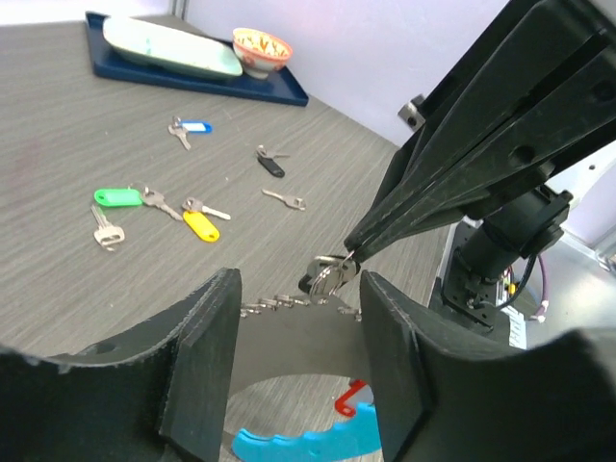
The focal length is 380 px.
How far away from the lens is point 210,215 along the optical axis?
41.5 cm

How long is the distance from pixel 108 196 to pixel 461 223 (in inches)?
19.23

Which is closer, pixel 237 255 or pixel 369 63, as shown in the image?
pixel 237 255

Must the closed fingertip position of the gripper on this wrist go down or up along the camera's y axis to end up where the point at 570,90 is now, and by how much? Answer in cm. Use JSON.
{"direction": "up", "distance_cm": 7.0}

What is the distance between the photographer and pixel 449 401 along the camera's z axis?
0.06 meters

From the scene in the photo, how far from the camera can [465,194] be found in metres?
0.16

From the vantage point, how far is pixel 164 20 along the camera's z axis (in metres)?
0.78

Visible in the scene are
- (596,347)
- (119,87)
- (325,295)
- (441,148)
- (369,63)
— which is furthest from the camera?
(369,63)

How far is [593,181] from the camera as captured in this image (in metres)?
0.40

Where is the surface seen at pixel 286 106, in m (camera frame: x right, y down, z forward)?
(-0.041, -0.228, 0.681)

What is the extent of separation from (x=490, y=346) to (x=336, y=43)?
76.0 cm

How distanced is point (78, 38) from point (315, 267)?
61.9 cm

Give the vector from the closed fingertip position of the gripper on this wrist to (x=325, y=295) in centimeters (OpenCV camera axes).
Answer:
(1.2, 1.3, 3.9)

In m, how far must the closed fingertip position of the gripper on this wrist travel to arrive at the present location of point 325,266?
0.03

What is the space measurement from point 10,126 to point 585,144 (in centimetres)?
50.5

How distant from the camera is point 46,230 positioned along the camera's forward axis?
1.077ft

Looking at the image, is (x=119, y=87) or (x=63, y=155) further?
(x=119, y=87)

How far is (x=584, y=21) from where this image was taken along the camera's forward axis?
13.1cm

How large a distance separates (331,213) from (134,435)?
0.45 m

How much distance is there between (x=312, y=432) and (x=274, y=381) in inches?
3.15

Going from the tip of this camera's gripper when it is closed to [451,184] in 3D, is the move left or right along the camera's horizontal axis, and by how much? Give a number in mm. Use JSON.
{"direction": "right", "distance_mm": 63}

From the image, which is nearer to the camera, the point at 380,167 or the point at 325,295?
the point at 325,295

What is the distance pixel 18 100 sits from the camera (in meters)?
0.43

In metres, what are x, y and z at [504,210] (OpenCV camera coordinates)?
(0.227, -0.026, 0.435)

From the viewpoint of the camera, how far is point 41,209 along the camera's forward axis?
34.1 centimetres

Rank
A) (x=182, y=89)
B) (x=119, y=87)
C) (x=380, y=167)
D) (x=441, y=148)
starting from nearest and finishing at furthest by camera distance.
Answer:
1. (x=441, y=148)
2. (x=119, y=87)
3. (x=182, y=89)
4. (x=380, y=167)

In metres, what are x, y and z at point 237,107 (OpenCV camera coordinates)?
(-0.116, -0.203, 0.610)
